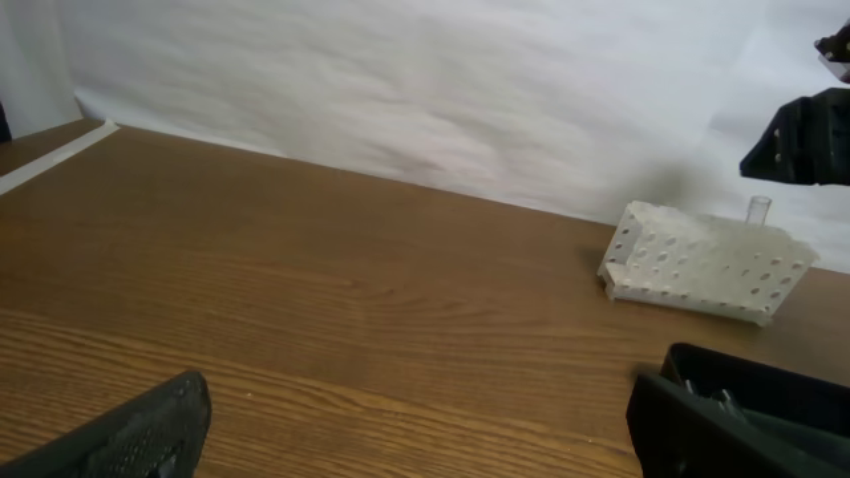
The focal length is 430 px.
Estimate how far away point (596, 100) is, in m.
0.55
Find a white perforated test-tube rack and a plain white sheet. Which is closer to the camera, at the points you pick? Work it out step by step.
White perforated test-tube rack: at (719, 266), depth ≈ 43.8 cm
Plain white sheet: at (565, 106), depth ≈ 56.2 cm
Comparison: 43.8 < 56.2
Closer to the camera: white perforated test-tube rack
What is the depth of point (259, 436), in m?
0.27
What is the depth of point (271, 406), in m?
0.28
